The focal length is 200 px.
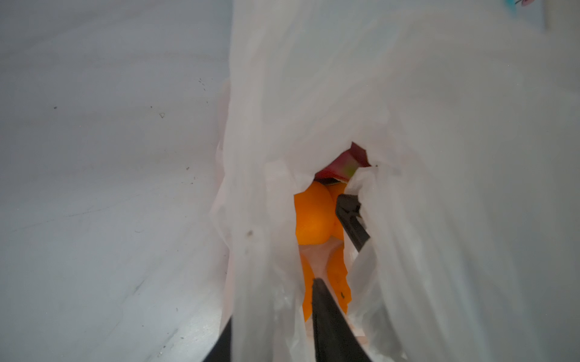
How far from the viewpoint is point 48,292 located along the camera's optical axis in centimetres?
16.1

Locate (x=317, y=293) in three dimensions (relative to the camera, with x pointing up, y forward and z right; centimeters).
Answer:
(-4.4, 8.2, 1.2)

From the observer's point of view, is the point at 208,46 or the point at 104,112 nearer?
the point at 104,112

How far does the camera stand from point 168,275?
18.9 cm

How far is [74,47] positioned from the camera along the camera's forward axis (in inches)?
6.87

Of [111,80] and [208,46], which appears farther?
[208,46]

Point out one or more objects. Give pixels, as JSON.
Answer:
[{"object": "pink-red dragon fruit", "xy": [342, 164]}]

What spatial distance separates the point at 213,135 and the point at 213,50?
0.278 feet

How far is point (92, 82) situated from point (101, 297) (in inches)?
6.85

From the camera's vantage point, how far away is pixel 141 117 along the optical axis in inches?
7.43

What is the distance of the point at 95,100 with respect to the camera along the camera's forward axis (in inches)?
7.00

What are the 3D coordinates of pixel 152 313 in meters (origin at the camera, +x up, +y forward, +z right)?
(-0.117, 0.184, -0.122)

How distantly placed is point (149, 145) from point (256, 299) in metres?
0.18

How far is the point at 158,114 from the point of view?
193 millimetres

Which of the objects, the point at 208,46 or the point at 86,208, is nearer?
the point at 86,208

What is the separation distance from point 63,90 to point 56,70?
0.64 inches

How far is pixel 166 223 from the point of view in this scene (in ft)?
0.63

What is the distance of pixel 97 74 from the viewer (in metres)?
0.18
